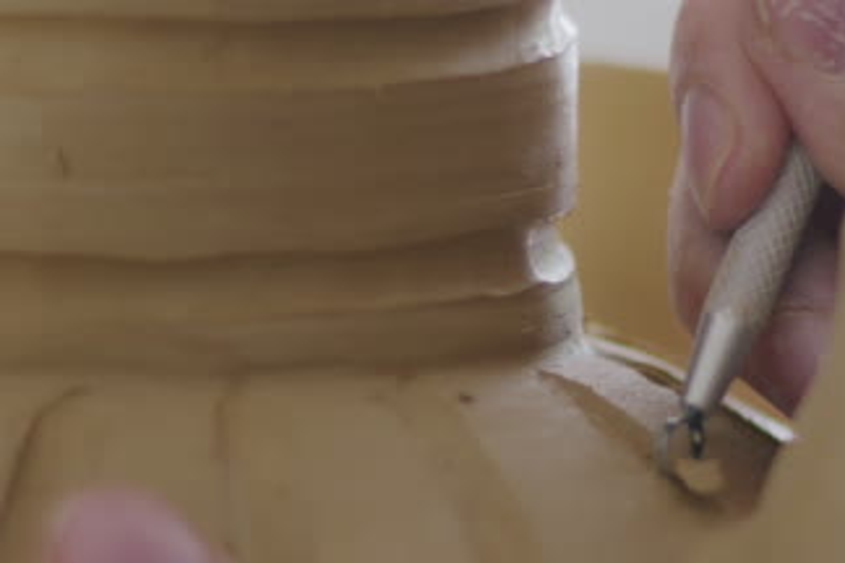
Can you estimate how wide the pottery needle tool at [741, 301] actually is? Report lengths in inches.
0.3
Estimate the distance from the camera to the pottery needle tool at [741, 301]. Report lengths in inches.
11.0
